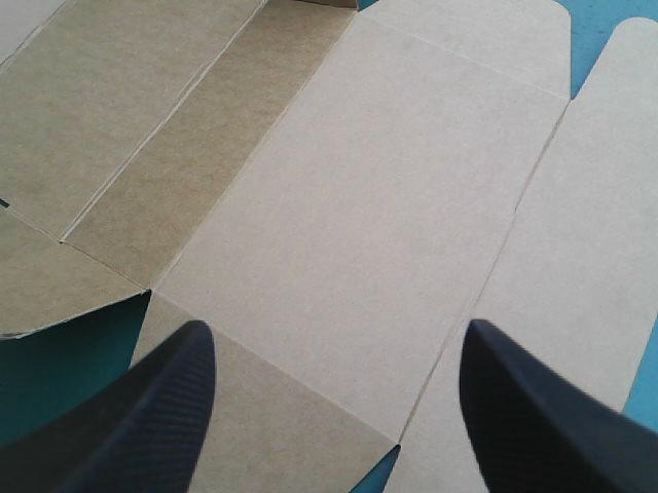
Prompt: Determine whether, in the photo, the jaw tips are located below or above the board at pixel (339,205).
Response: In the photo, the jaw tips are below the board at pixel (339,205).

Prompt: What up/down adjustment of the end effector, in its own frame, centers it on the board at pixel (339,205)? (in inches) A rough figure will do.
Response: Move 2 in down.

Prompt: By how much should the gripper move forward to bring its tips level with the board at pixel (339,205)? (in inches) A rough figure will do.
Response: Roughly 10 in ahead of the tips.

